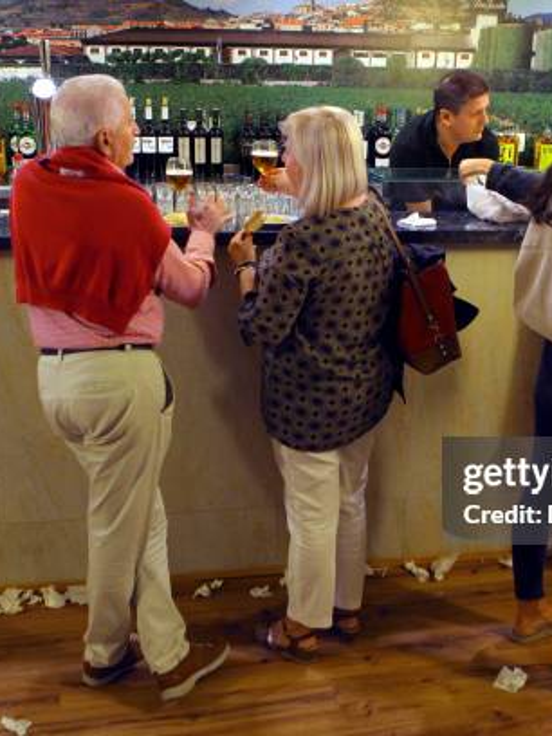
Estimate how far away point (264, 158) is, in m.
2.96
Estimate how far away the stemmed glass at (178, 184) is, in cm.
291.4
